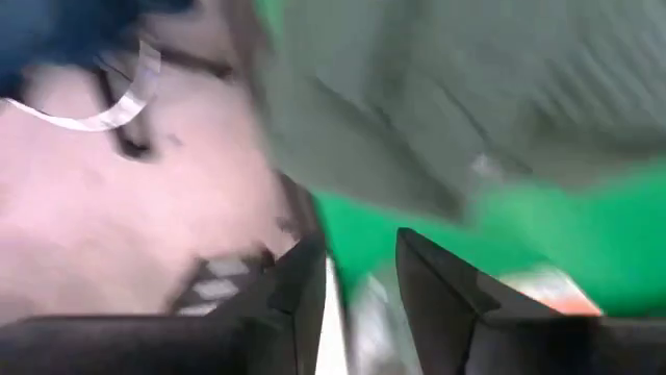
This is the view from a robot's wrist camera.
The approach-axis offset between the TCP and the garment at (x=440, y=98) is 128mm.
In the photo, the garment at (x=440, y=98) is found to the right of the gripper.
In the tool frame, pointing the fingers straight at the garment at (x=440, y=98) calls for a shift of 59mm right and 34mm up.
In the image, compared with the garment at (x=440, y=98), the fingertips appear lower.
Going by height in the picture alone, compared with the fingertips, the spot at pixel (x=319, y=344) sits lower.
